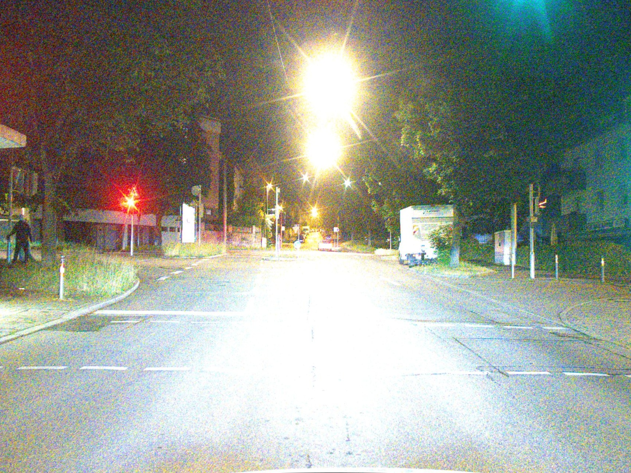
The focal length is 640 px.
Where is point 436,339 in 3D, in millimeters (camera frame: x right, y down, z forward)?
(1856, 1505, 9728)

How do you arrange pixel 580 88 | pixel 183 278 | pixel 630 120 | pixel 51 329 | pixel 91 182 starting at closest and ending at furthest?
pixel 51 329
pixel 183 278
pixel 580 88
pixel 630 120
pixel 91 182

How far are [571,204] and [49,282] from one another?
40.0m

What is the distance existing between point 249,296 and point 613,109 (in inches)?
1459

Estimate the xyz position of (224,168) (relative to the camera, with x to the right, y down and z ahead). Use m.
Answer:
(-9.80, -6.96, 68.91)

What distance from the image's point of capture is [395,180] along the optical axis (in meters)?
42.1

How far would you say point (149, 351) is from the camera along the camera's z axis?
8.59 meters

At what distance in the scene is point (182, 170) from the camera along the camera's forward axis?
162ft

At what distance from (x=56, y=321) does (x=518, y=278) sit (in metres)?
16.6

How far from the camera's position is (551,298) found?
15951 millimetres

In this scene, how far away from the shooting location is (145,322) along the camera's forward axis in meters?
11.5

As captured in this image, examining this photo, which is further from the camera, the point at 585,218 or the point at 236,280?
the point at 585,218

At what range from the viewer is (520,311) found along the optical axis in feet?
45.5

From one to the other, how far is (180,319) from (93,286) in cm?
429

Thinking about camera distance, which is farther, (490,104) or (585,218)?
(585,218)

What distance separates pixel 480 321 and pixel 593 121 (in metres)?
40.5

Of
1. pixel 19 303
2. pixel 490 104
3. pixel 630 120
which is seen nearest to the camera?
pixel 19 303

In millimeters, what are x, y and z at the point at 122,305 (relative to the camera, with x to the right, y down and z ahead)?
(-4157, 1427, 13861)

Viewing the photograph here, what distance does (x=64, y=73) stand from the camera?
569 inches

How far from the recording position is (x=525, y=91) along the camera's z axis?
24165 mm

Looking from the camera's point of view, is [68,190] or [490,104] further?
[68,190]

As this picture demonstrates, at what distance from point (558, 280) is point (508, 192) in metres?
7.19

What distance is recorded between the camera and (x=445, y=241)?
2907 cm
